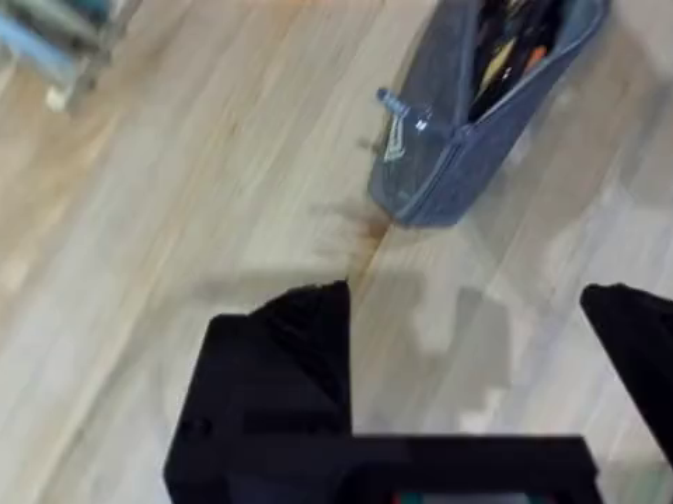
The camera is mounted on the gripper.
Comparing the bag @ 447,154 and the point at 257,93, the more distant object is the point at 257,93.
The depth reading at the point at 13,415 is 0.383 metres.
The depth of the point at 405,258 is 0.400 metres.
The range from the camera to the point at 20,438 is 0.381 metres.
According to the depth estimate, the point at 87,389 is 0.386 metres from the camera.
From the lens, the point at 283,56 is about 0.418 metres away.
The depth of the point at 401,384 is 0.388 metres.
